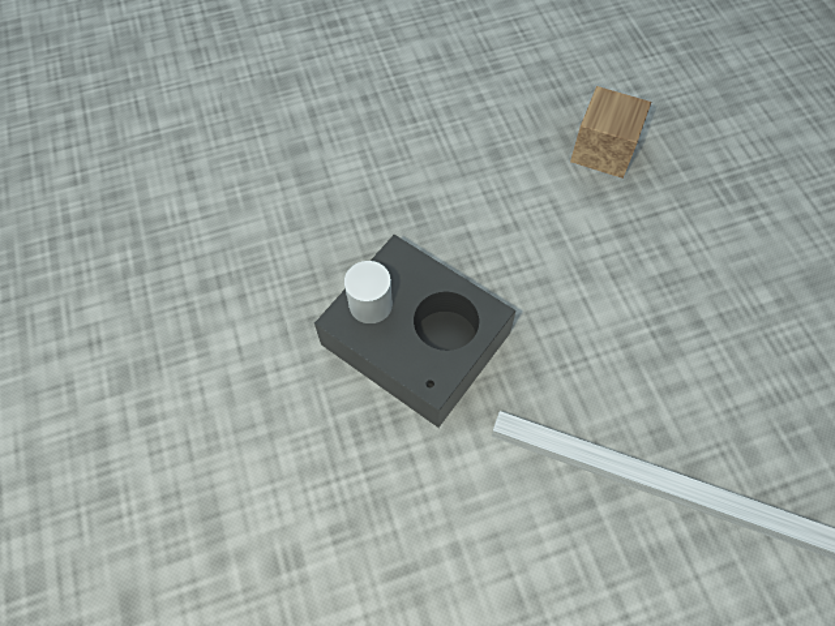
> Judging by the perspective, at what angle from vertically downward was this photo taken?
27°.
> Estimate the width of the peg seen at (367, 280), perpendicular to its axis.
2.7 cm.
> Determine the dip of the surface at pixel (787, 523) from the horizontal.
0°.
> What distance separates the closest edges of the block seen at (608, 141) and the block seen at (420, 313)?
14.3 cm.
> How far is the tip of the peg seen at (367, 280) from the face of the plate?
2.9 cm.
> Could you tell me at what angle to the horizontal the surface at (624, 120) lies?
0°.
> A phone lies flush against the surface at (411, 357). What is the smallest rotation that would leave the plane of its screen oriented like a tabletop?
0°.
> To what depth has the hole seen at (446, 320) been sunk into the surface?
2.7 cm.
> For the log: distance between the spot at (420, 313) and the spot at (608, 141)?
18.1 cm.
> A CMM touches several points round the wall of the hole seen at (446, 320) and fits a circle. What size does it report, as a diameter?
4.0 cm.
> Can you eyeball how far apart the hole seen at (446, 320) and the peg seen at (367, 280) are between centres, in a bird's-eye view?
4.8 cm.
